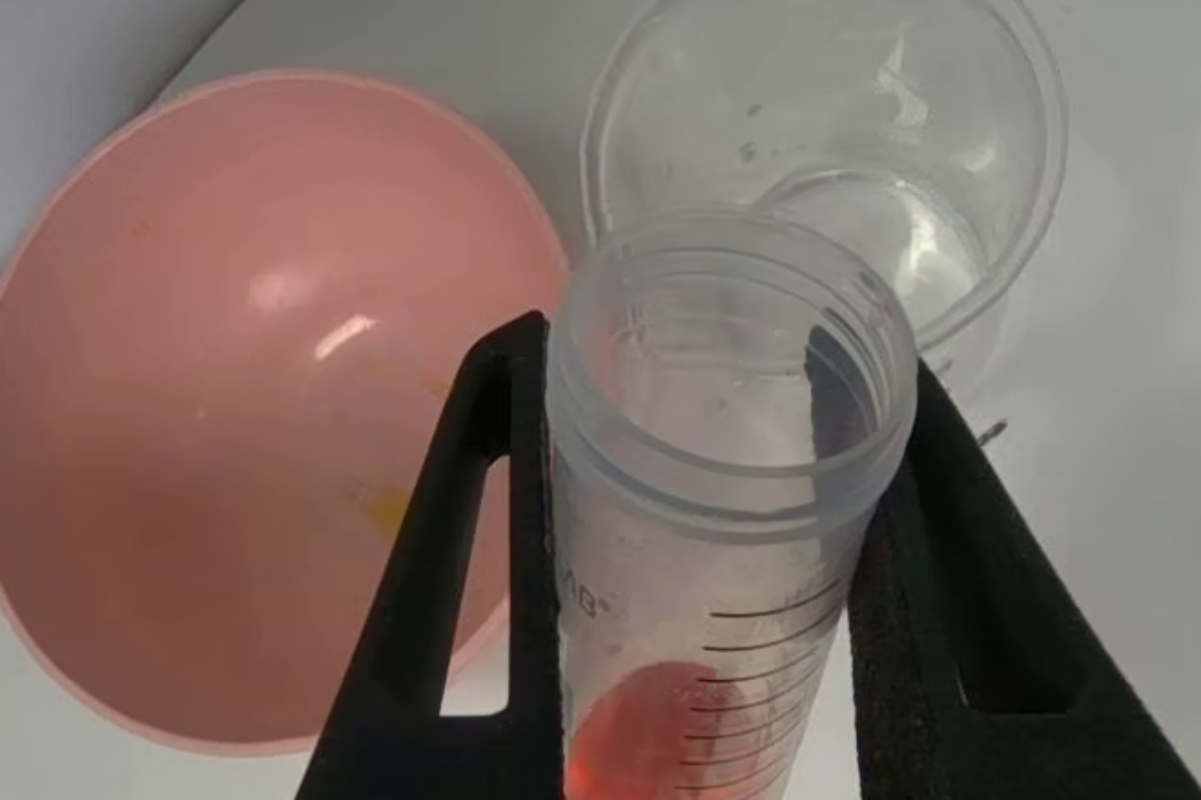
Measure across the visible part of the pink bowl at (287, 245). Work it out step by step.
Actual size ≈ 14.7 cm
Edges: (62, 681), (392, 86)
Apparent size = √((392 − 62)² + (681 − 86)²) = 680 px
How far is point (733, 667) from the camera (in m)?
0.110
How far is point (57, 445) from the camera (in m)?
0.286
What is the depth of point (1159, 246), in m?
0.281
